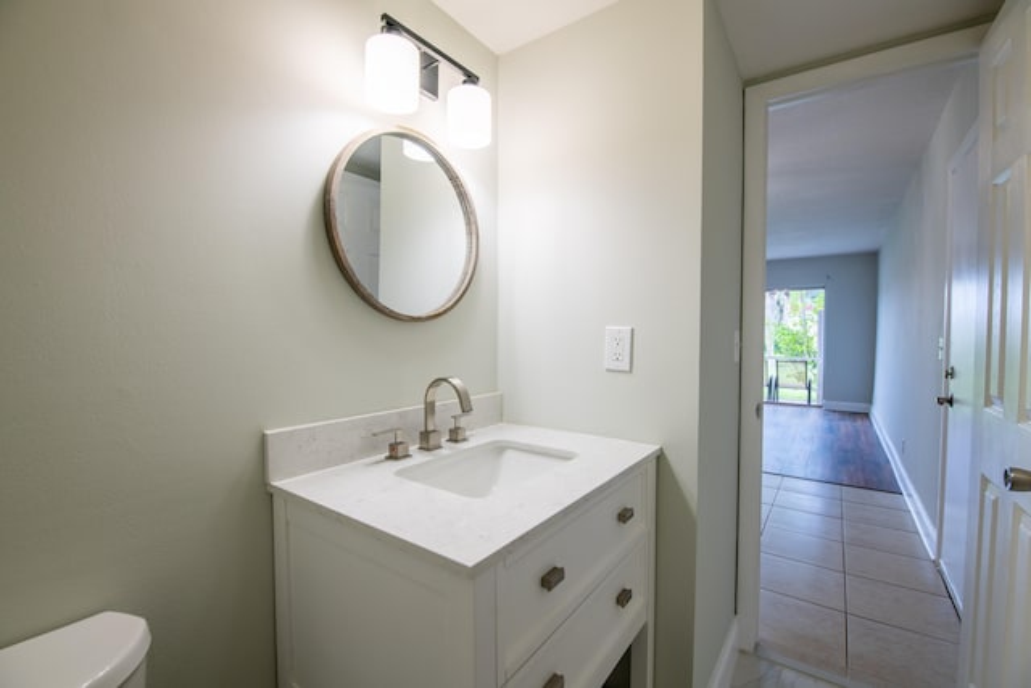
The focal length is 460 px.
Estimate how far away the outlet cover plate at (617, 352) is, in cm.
135.6
